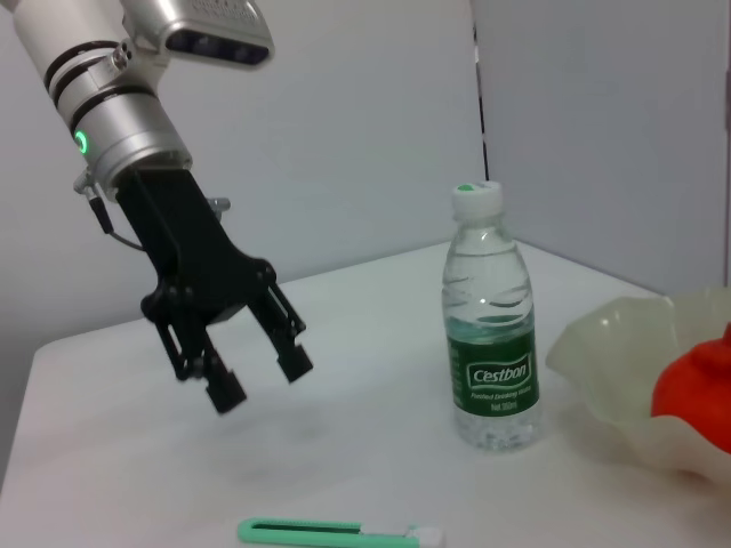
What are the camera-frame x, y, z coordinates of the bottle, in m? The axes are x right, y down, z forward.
(0.072, 0.012, 0.440)
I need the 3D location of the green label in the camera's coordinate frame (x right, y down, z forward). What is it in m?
(0.078, 0.066, 0.450)
